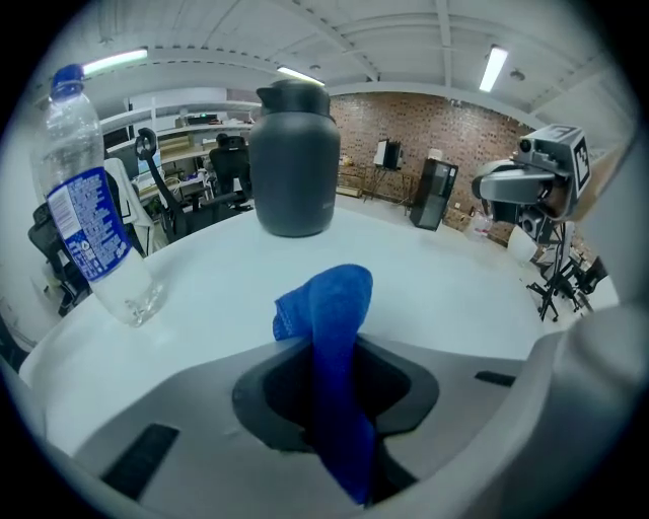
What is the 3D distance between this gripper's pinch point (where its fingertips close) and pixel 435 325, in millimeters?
102

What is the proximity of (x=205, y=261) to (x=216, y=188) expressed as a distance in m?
2.055

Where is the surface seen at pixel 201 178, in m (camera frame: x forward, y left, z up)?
(1.905, 2.033, 1.253)

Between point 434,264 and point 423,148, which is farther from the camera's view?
point 423,148

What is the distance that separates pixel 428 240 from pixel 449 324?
0.190m

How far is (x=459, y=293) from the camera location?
0.530 ft

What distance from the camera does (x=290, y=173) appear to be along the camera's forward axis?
0.568ft

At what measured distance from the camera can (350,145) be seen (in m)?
3.455

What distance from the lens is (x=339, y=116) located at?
3174mm

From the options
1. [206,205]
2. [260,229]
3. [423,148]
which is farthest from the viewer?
[423,148]

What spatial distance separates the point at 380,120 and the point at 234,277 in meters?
4.353

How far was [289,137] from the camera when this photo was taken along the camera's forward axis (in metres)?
0.148

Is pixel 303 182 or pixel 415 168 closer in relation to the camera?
pixel 303 182

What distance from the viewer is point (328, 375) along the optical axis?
0.243 feet

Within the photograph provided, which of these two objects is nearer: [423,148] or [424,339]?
[424,339]

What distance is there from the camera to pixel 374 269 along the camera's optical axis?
190 millimetres

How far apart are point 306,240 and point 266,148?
0.138m

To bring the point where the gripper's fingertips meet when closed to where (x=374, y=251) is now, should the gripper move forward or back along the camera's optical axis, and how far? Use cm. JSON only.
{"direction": "forward", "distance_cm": 11.1}

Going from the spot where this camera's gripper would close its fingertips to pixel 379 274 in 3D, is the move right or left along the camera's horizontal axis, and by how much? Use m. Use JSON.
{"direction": "right", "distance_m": 0.057}

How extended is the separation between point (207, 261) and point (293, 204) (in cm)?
14.0

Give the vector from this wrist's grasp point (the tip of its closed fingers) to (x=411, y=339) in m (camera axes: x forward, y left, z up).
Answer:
(0.006, -0.067, -0.020)

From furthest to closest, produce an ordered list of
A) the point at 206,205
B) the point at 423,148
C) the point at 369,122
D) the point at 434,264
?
the point at 369,122
the point at 423,148
the point at 206,205
the point at 434,264

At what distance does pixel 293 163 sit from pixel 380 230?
0.194 m

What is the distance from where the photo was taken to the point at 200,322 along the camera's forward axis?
10.8 centimetres

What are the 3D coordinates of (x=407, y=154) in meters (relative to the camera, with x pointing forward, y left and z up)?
(2.841, -1.804, 2.293)

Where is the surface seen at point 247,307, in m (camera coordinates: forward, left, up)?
(0.130, 0.074, -0.048)

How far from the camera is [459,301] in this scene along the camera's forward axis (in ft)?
0.493
